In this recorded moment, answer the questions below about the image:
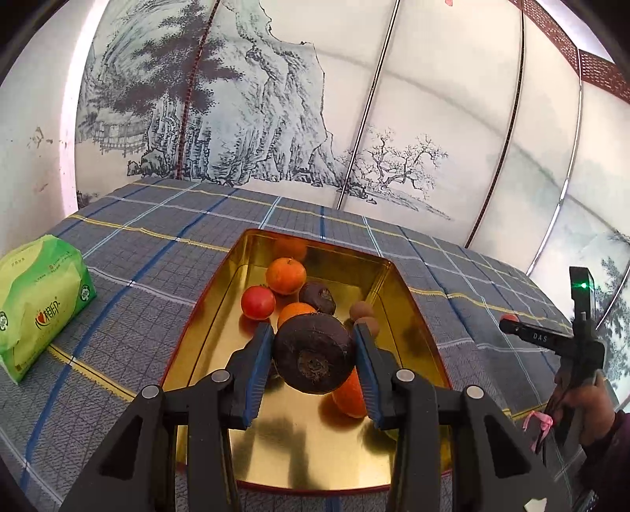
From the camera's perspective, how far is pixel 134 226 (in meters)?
0.290

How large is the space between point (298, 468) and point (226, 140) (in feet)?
2.276

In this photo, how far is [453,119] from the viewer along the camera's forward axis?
54.4 cm

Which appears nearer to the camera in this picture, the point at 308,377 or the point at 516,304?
the point at 308,377

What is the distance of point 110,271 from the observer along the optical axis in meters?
0.201

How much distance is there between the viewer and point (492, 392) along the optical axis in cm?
18.4

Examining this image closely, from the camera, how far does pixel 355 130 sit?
0.589 m

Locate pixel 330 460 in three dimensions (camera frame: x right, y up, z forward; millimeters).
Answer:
(11, -124, 120)

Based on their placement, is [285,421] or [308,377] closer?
[308,377]

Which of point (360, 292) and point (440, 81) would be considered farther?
point (440, 81)

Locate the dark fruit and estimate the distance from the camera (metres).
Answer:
(314, 357), 0.099 metres

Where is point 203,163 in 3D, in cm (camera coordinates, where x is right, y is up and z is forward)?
(-31.3, 29.6, 59.2)

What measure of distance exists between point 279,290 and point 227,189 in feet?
1.259

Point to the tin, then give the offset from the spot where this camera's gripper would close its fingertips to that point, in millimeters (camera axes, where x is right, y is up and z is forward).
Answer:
[398,292], offset (90, 9, 115)

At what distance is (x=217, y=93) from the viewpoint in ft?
1.595

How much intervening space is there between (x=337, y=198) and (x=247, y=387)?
676mm

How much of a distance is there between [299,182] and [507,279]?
2.175 feet

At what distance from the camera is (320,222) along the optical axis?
0.470m

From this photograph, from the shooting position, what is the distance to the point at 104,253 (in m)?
0.220
